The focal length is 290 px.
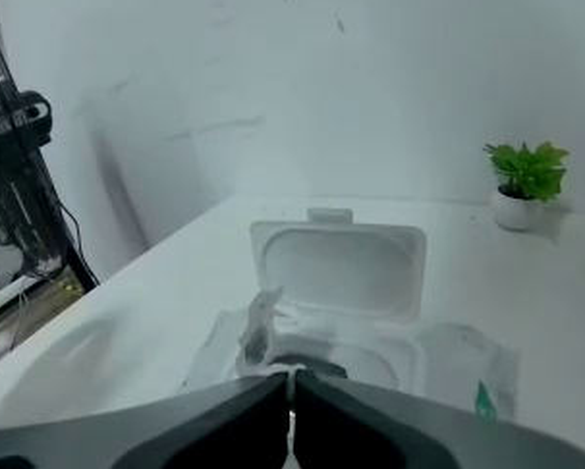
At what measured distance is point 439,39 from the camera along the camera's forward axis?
285 millimetres

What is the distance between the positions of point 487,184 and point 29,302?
8.864ft

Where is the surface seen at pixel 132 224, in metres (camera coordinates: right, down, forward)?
(-0.507, -0.030, 0.858)

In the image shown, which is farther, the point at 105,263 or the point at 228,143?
the point at 105,263

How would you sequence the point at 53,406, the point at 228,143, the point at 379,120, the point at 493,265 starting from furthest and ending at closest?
1. the point at 228,143
2. the point at 379,120
3. the point at 493,265
4. the point at 53,406

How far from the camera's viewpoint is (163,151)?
0.62 metres

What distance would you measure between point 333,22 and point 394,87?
0.12m

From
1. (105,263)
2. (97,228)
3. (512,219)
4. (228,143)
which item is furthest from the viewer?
(105,263)

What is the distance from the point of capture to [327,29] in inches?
13.46

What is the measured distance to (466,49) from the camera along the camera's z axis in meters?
0.28

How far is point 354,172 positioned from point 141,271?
336mm

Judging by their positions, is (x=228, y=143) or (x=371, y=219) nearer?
(x=371, y=219)

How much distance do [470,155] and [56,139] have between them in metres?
1.28

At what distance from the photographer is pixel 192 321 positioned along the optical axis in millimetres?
270

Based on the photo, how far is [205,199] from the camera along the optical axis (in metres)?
0.62

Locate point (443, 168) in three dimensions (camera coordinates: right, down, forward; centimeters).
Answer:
(20.1, -8.8, 36.0)

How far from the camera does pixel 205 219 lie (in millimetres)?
486

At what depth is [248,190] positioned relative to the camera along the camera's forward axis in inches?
21.60

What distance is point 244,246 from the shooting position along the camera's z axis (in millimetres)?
384

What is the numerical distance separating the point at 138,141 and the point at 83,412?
62.8 centimetres

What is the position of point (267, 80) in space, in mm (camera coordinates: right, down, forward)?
(-39, -240, 420)

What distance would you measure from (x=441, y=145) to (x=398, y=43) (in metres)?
0.14

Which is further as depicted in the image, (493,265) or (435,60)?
(435,60)
